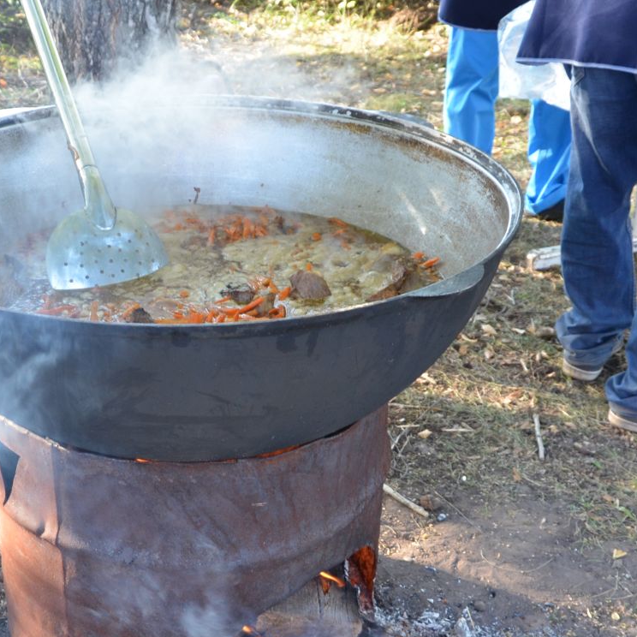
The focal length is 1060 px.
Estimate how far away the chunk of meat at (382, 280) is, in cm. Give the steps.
Opposite edges: (359, 277), (407, 277)
True size ≈ 10.4 cm
Apparent size = 407 − 359 = 48 px
Depth = focal length × true size / apparent size = 1060 × 10.4 / 48 = 229.7 cm
